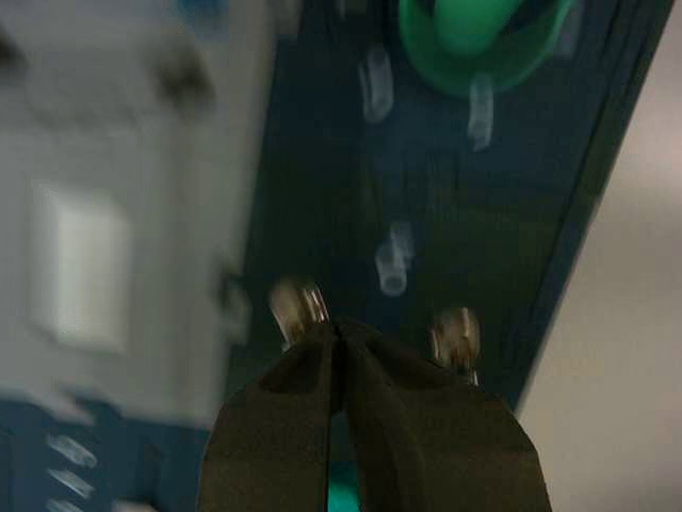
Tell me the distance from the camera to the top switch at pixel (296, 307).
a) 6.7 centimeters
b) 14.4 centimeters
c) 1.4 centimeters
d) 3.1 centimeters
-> b
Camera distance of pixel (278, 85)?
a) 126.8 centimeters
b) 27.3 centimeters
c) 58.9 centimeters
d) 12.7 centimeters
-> d
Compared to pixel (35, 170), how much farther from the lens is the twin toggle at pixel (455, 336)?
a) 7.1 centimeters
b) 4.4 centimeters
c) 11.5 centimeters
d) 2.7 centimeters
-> d
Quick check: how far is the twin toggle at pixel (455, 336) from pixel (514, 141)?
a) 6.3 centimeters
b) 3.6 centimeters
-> a
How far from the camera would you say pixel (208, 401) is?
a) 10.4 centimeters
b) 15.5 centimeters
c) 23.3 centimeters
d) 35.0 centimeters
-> b
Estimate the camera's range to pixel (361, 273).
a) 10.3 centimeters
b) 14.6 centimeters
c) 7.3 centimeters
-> b
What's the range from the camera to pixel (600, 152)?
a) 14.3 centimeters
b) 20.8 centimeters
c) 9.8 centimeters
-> a
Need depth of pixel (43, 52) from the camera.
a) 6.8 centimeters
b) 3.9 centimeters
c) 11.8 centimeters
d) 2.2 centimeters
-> c
